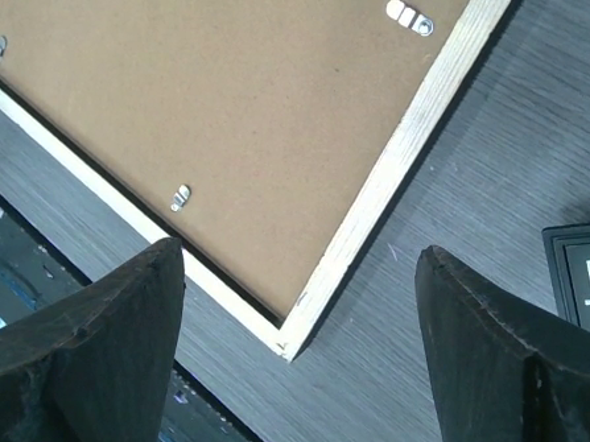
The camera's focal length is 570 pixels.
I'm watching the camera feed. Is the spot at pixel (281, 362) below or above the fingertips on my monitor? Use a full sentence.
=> In the picture, the spot at pixel (281, 362) is below the fingertips.
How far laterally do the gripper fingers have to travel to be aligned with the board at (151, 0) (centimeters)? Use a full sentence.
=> The sideways correction needed to align the end effector with the board at (151, 0) is 8.8 cm to the left.
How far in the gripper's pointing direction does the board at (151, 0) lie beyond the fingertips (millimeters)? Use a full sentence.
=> Projected onto the approach axis, the distance from the fingertips to the board at (151, 0) comes to 213 mm.
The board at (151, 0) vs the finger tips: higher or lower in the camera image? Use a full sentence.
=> In the camera image, the board at (151, 0) appears higher than the finger tips.
